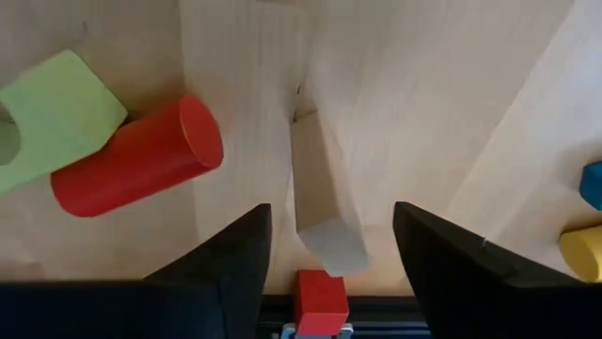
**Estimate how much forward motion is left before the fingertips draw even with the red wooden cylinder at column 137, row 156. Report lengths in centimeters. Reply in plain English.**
About 0.6 centimeters, forward only.

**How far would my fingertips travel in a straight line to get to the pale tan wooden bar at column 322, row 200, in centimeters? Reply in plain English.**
About 2.2 centimeters from the pale tan wooden bar at column 322, row 200.

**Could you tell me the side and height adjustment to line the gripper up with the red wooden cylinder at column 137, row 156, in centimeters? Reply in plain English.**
You'd go 6.8 centimeters to the left and 2.2 centimeters up.

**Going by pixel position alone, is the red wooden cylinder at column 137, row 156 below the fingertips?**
No.

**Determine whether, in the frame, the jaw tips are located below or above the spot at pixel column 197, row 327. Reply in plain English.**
In the frame, the jaw tips are above the spot at pixel column 197, row 327.

